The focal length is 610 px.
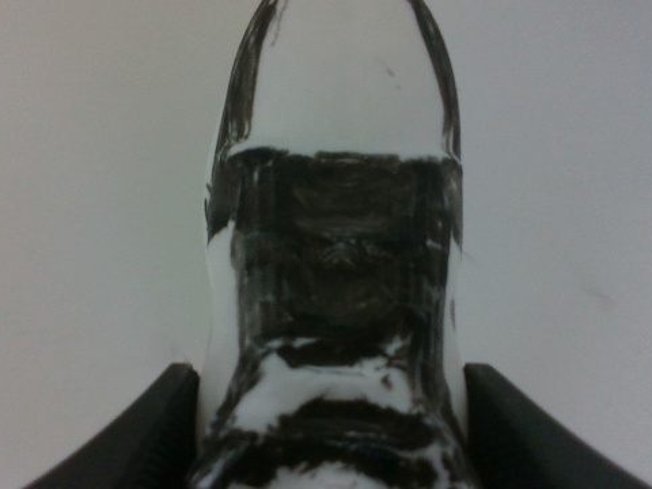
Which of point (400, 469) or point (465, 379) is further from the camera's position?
point (465, 379)

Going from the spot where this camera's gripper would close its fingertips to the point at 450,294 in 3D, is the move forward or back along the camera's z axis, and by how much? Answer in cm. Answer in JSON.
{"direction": "forward", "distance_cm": 6.8}

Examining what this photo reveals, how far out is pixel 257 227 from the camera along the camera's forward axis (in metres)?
0.087

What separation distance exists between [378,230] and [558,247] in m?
0.119

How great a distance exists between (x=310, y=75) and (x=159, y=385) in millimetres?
56

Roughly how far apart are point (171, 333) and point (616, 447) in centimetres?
13.6

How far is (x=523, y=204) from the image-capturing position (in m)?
0.189

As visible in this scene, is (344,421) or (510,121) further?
(510,121)

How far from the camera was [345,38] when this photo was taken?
0.096 metres

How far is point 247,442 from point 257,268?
23mm

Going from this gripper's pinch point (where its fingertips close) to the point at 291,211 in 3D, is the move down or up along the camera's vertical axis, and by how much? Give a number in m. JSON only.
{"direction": "up", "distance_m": 0.036}

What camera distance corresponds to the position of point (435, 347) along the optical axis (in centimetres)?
18.0

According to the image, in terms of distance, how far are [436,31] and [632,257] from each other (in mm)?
90

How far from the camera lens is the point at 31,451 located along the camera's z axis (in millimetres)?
179

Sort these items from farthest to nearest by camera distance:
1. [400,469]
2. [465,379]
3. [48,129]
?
[48,129], [465,379], [400,469]

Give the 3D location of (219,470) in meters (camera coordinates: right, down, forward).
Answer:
(-0.013, 0.028, 0.076)

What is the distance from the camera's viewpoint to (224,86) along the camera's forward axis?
18.6cm

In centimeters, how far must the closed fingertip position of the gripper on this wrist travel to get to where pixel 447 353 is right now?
7.6

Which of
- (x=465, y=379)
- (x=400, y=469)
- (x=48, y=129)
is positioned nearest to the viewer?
(x=400, y=469)

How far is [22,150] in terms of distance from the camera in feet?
0.596

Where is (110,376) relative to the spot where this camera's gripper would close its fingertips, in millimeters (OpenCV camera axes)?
(-64, 8, 62)

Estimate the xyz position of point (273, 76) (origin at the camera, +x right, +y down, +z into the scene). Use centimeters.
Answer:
(-0.8, -2.6, 9.4)

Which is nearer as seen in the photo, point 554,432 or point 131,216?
point 554,432

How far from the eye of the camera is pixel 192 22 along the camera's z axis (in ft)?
0.609

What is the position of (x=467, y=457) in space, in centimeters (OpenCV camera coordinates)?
(2.5, 3.7, 11.0)

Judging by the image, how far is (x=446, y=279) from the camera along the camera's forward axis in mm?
185

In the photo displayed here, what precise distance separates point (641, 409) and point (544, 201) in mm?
68
